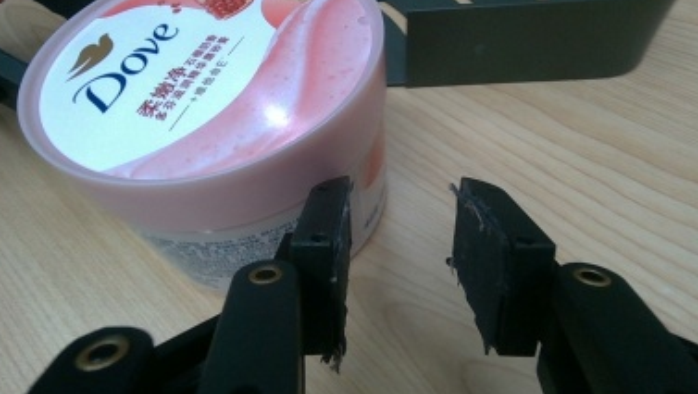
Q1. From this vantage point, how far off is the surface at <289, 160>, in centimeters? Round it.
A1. Around 8 centimetres.

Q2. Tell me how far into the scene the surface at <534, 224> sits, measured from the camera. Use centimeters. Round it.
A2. Around 7 centimetres.

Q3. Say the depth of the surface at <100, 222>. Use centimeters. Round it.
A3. Around 17 centimetres.

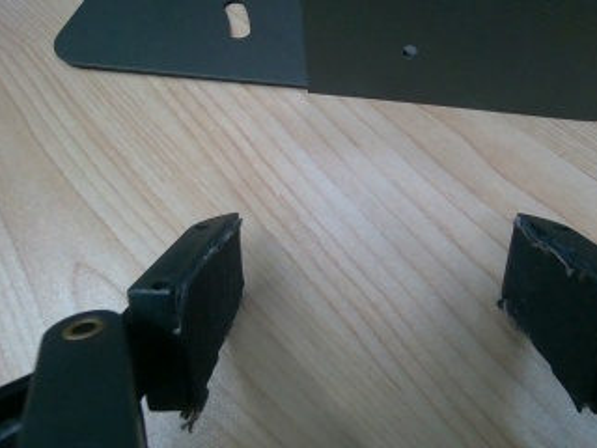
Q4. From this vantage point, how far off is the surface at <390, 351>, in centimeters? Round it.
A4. Around 10 centimetres.

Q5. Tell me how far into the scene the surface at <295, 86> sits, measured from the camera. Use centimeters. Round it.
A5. Around 14 centimetres.

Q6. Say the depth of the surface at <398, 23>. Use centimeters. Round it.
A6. Around 11 centimetres.

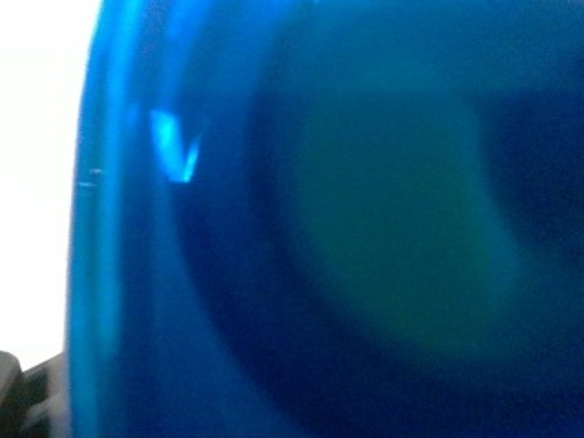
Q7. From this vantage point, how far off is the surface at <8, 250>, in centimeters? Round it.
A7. Around 18 centimetres.

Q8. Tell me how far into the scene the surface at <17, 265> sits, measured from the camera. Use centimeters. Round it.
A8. Around 18 centimetres.

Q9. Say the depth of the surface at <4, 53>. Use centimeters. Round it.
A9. Around 22 centimetres.

